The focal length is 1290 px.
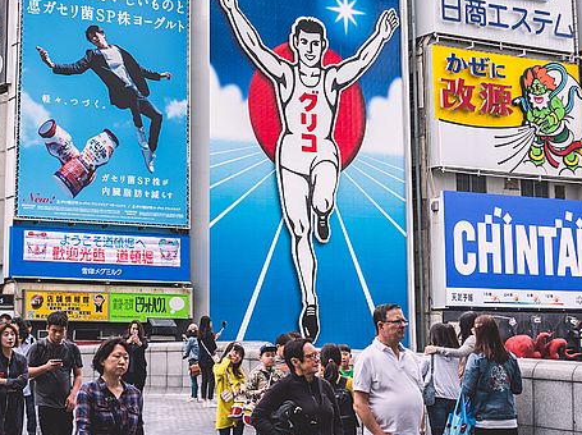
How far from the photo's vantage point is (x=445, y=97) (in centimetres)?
5292

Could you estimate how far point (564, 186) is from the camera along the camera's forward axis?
5704 cm

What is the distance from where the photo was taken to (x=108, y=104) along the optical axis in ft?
142

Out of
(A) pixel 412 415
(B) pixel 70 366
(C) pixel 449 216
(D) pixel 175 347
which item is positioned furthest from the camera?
(C) pixel 449 216

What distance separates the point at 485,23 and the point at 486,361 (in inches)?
1768

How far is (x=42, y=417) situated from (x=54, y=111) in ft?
100

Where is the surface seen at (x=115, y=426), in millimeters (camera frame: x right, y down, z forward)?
(-1196, 1425, 8856)

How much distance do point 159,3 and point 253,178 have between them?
7.14 meters

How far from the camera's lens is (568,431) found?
1509cm

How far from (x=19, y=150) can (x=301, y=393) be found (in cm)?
3348

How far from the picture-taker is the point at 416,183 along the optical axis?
5305 centimetres

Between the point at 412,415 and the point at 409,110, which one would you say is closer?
the point at 412,415

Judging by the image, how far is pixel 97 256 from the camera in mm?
42660

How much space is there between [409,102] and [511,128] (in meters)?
4.63

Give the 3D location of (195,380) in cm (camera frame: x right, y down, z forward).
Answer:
(-215, 365, 2911)

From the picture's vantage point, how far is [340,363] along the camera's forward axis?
1497 centimetres

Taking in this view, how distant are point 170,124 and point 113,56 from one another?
10.1ft

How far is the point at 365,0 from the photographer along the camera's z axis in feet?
166

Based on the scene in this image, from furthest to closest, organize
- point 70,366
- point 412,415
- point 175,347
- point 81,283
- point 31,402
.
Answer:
point 81,283, point 175,347, point 31,402, point 70,366, point 412,415

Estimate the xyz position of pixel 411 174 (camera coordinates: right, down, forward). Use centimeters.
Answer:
(485, -174, 5246)

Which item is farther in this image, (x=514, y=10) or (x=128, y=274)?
(x=514, y=10)

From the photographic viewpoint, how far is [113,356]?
8.94 meters

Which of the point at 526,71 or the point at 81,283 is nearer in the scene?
the point at 81,283
